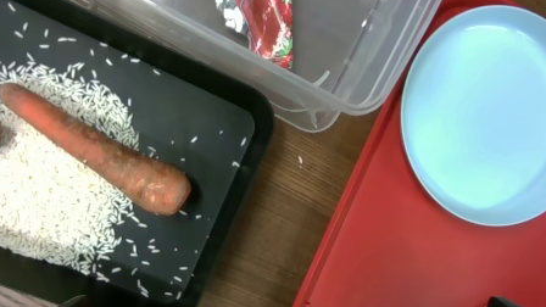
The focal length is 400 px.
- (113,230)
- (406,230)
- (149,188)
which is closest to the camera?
(149,188)

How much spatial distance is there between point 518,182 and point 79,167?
1.198 ft

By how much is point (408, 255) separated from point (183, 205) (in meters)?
0.194

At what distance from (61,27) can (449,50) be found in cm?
30.5

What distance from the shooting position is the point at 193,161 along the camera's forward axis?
309 millimetres

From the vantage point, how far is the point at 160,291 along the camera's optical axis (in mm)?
305

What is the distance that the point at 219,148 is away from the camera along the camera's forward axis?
1.024 ft

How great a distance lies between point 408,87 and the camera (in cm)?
32.7

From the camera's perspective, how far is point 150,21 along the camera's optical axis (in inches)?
10.93

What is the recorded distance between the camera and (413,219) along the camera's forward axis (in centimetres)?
33.3

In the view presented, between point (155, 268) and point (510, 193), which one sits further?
point (510, 193)

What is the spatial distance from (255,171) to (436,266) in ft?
0.603

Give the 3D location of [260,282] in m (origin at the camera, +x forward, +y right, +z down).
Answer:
(0.317, -0.010, 0.105)

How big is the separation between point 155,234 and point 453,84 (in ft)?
0.904

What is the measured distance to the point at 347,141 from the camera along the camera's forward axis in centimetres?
32.8

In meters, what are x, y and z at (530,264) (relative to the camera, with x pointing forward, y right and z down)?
(0.348, 0.240, 0.103)

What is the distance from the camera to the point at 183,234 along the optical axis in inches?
12.11

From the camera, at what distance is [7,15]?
11.56 inches

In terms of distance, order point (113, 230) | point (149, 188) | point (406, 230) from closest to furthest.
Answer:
1. point (149, 188)
2. point (113, 230)
3. point (406, 230)

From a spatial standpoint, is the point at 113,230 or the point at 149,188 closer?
the point at 149,188

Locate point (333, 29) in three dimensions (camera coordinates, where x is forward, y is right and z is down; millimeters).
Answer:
(321, 49, -99)

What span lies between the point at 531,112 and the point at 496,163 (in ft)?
0.191
